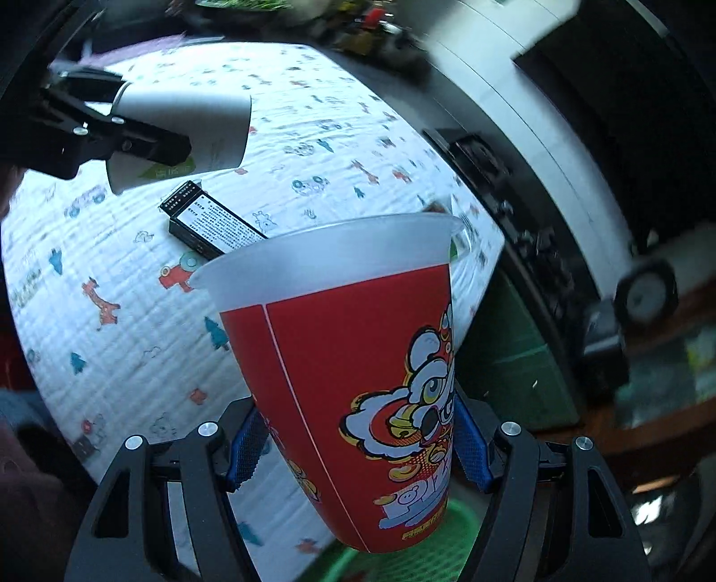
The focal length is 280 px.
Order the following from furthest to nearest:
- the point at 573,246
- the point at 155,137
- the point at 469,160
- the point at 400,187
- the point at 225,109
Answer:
the point at 573,246, the point at 469,160, the point at 400,187, the point at 225,109, the point at 155,137

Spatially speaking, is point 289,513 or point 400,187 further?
point 400,187

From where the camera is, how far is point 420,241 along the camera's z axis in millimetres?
65

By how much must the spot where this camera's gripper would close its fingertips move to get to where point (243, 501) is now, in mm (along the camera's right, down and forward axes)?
(-90, 118, 34)

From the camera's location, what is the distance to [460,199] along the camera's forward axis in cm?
52.5

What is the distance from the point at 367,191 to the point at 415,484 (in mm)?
365

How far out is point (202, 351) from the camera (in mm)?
193

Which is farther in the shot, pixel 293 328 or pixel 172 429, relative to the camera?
pixel 172 429

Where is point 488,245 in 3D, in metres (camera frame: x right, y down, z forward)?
(0.275, -0.125, 0.521)

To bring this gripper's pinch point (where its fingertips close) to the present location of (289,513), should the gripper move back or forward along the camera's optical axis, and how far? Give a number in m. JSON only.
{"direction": "forward", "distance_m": 0.047}

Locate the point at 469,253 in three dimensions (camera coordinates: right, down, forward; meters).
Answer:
(0.200, -0.092, 0.456)

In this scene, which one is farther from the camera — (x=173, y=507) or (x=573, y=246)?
(x=573, y=246)

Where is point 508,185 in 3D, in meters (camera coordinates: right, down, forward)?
(0.592, -0.466, 0.886)

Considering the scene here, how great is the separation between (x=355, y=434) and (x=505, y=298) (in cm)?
74.0

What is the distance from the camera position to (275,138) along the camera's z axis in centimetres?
31.5

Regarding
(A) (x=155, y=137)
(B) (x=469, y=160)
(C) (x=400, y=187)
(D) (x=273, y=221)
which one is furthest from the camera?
(B) (x=469, y=160)

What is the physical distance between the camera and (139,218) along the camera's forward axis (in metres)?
0.19

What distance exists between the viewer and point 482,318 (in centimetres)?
76.4

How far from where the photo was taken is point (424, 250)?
0.07 metres

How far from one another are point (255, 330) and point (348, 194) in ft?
1.05

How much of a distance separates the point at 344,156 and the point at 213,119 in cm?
29.8

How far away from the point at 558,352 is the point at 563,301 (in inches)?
9.21

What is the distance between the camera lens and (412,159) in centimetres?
48.3

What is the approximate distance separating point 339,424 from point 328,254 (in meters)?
0.04

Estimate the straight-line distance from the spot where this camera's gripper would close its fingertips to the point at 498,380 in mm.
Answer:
894

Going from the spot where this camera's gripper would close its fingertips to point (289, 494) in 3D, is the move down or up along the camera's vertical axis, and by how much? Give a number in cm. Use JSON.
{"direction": "down", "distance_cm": 12.0}

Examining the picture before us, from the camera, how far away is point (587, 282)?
2.916 ft
